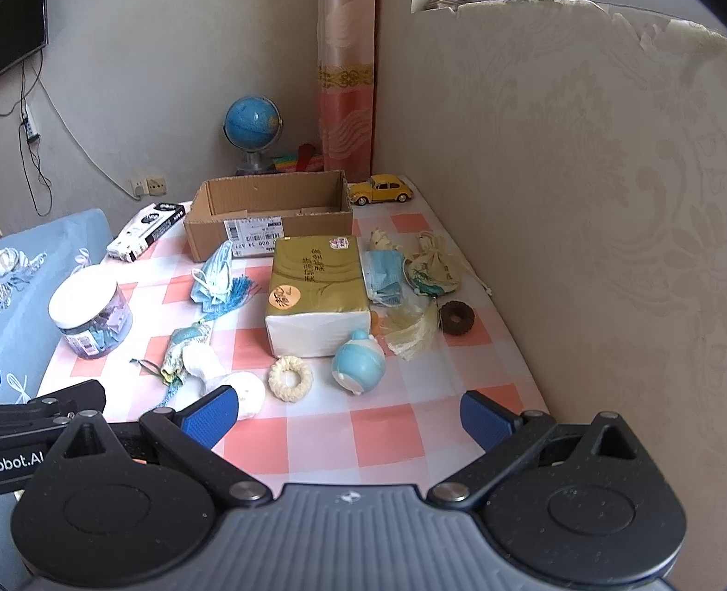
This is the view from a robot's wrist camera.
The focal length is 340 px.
Operator: What's the depth to the surface at (622,123)?
Robot: Approximately 0.180 meters
Operator: How far is the surface at (616,356) from where the picture was taken?
Robot: Approximately 0.218 meters
Operator: Roughly how much farther back than the surface at (220,308) is the surface at (397,147)?
Robot: Approximately 0.379 meters
Operator: Is the separation between the surface at (620,301) and the camera under 0.1 meters?
Robot: No
Operator: i need the depth for the surface at (192,256)
Robot: Approximately 0.468 meters
Operator: please estimate depth for the surface at (104,259)
Robot: Approximately 0.463 meters
